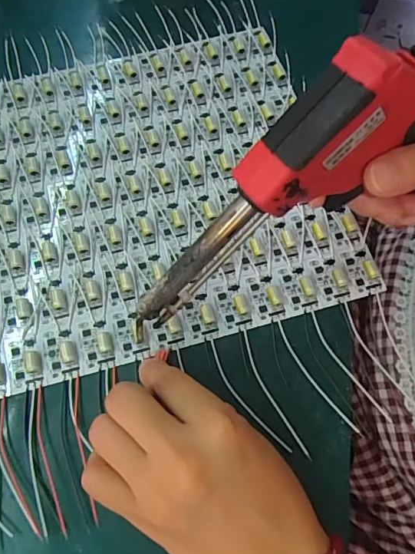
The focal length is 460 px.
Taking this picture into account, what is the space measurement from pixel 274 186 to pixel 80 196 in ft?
0.545

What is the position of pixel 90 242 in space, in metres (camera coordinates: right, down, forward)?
(-0.080, -0.023, 0.308)

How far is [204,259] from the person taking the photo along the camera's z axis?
0.233 meters

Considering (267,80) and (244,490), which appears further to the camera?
(267,80)

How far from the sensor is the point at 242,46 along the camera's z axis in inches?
14.86

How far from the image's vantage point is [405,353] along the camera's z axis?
0.338 meters

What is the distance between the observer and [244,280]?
0.306 meters

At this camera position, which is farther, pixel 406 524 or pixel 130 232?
pixel 406 524

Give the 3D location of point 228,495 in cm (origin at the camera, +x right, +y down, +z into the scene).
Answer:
(0.9, 9.3, 20.0)

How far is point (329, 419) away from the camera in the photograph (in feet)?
0.918

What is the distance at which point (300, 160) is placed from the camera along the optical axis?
20.1 centimetres

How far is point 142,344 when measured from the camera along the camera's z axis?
11.35 inches

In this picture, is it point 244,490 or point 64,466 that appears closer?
point 244,490

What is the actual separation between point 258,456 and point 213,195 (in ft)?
0.600

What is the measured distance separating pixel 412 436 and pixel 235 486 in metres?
0.189

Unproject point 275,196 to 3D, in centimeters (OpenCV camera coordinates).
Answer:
(3.1, -3.7, 21.0)

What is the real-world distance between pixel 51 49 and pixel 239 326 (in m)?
0.272

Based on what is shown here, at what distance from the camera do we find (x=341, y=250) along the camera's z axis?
318mm

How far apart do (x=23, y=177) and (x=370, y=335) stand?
29.3cm

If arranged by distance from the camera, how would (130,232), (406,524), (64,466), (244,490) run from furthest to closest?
(406,524)
(130,232)
(64,466)
(244,490)

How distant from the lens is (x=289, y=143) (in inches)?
7.98

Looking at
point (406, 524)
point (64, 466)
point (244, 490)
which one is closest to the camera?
point (244, 490)

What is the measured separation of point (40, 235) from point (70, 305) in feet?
0.184
